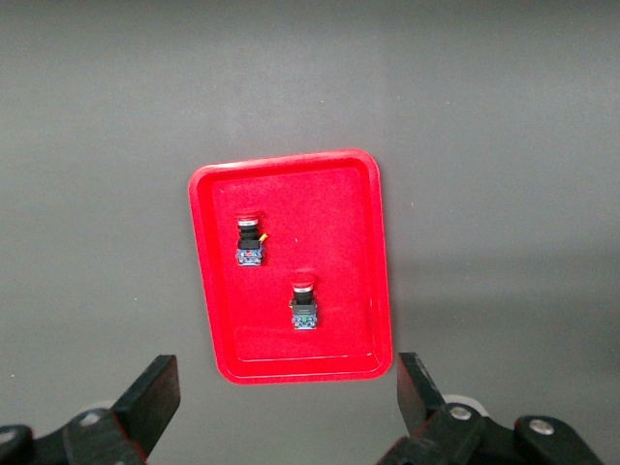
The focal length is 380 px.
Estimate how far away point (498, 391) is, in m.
0.57
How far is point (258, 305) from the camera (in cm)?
57.3
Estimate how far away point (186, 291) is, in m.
0.58
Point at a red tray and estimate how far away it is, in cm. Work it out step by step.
Location: (317, 201)
Endpoints: (281, 157), (303, 381)
Size in pixels = √((303 − 281)² + (381 − 157)²) = 225 px
Physical size ≈ 33.0 cm
Depth = focal length × physical size / size in pixels = 380 × 33.0 / 225 = 55.7 cm
